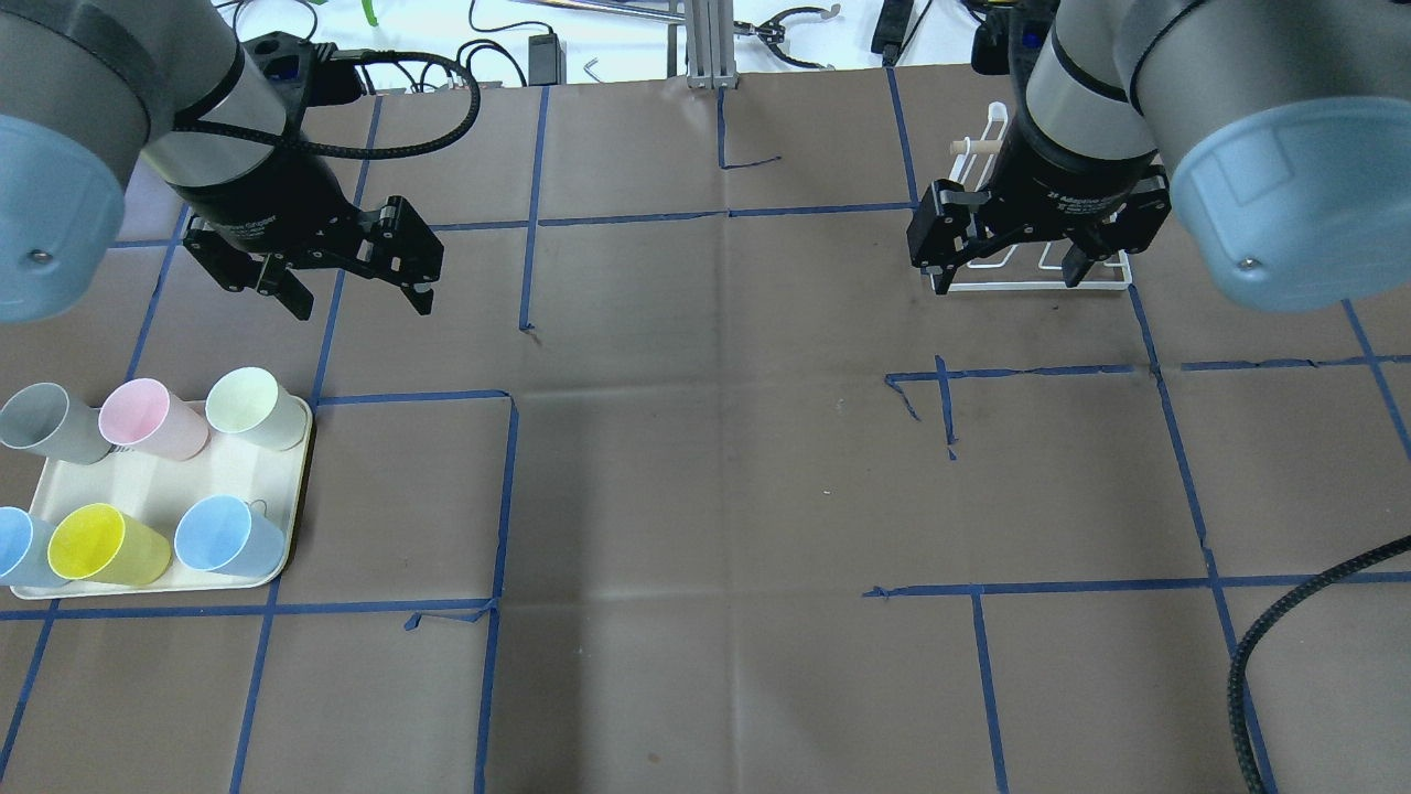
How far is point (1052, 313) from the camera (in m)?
0.900
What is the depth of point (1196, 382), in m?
0.855
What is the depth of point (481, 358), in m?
0.914
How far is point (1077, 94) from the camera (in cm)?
35.7
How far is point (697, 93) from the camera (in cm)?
105.8
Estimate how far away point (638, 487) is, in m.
0.838
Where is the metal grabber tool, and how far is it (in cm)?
(772, 31), 120.4 cm
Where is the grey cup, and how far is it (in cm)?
(40, 416), 85.9 cm
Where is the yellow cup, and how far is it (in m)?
(98, 543), 0.807 m
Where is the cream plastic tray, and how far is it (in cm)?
(223, 517), 80.2 cm
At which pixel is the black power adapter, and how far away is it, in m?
(546, 53), 1.216 m
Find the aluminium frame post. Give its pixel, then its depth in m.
(711, 64), 1.033 m
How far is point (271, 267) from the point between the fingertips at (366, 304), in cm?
8.0
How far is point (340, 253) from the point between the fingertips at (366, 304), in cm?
8.7
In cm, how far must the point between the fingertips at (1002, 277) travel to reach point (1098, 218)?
12.4
